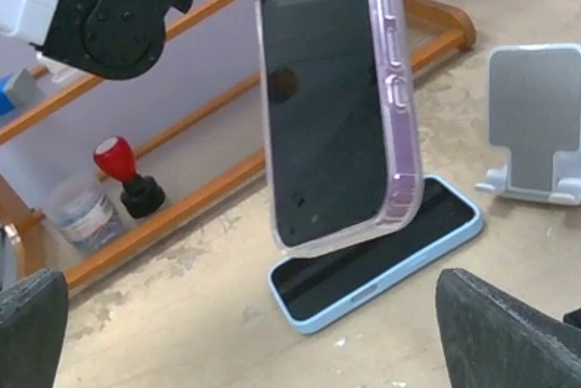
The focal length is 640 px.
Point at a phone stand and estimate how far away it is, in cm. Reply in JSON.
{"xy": [561, 115], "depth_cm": 39.8}
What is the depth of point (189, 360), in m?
0.472
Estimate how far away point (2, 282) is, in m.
0.679
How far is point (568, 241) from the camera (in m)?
0.397
